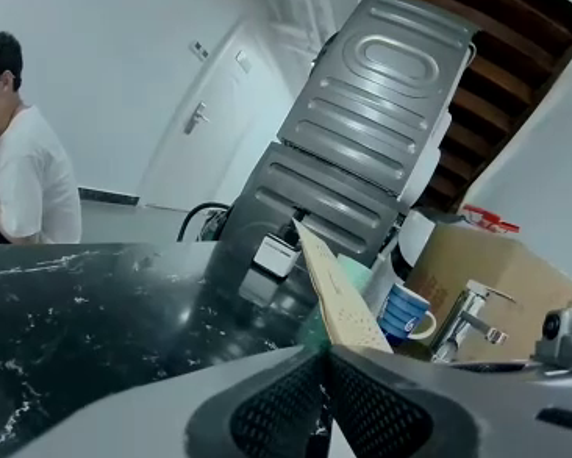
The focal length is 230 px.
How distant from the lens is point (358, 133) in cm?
70.8

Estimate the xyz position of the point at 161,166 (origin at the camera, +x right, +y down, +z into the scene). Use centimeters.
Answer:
(-112.8, -55.8, 202.3)

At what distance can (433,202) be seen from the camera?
2105 millimetres

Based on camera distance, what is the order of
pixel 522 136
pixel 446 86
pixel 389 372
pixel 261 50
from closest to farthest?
pixel 389 372 < pixel 446 86 < pixel 522 136 < pixel 261 50

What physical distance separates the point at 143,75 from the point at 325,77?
147.1 centimetres

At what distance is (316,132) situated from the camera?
746 millimetres

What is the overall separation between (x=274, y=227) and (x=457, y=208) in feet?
7.151

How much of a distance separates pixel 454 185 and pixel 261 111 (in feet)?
7.922

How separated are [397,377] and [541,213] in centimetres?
152.0

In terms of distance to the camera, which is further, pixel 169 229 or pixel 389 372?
pixel 169 229

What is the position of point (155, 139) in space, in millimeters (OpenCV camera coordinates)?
(-1098, -732, 1823)

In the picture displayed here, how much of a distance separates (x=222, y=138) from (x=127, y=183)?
3.772ft

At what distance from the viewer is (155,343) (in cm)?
15.3

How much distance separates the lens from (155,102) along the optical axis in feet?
5.388

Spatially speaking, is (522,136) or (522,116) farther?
(522,136)

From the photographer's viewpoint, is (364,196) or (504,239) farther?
(364,196)

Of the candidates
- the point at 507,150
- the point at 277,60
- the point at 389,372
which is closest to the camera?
the point at 389,372

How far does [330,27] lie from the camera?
1.745 meters

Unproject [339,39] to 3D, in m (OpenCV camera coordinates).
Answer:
(0.176, -0.702, 0.719)

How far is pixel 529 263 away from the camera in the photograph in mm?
344

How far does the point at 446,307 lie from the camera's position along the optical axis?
0.509 m

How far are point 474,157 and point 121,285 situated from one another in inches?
90.14

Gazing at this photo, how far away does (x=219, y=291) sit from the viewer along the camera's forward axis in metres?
0.278
